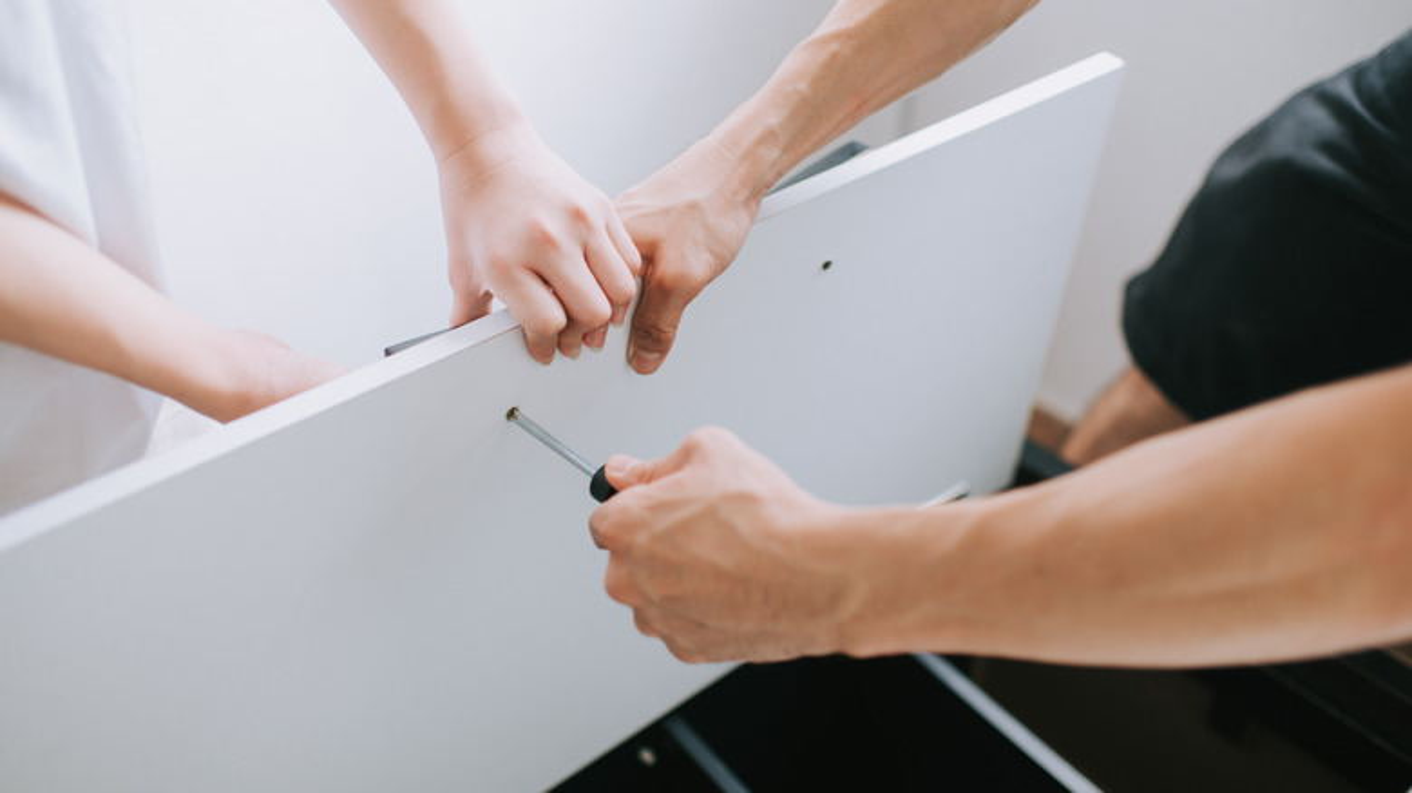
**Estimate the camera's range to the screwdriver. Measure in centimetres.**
Maybe 63.8 centimetres.

